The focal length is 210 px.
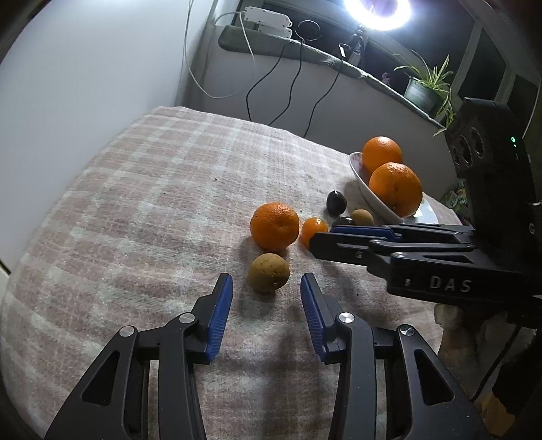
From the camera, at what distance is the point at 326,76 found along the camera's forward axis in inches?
18.16

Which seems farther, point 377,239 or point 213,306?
point 377,239

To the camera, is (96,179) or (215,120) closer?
(96,179)

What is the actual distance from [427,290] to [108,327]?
16.4 centimetres

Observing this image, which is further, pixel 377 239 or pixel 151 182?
pixel 151 182

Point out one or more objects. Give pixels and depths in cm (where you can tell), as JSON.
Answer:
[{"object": "small orange tomato", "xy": [314, 231]}, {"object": "ring light", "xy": [377, 10]}, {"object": "potted plant", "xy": [423, 91], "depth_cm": 48.7}, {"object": "back wall", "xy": [304, 84], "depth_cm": 48.0}, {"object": "mandarin", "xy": [275, 226], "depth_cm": 14.6}, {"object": "brown kiwi", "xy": [268, 272], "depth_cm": 12.4}]

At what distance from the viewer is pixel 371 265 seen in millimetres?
108

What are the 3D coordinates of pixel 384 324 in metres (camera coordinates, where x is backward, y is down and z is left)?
(-0.140, 0.083, -0.098)

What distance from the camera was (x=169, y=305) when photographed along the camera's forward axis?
108 millimetres

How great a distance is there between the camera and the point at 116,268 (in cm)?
10.9

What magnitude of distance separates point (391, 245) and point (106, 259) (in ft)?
0.579

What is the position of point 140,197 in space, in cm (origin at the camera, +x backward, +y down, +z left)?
(-15.4, -2.4, 10.9)

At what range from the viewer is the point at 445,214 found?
0.397 meters

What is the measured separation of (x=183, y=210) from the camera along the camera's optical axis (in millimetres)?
161

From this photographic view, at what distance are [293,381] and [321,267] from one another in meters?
0.093

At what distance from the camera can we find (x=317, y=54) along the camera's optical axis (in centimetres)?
41.7

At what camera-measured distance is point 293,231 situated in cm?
15.3

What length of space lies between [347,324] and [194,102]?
0.663m
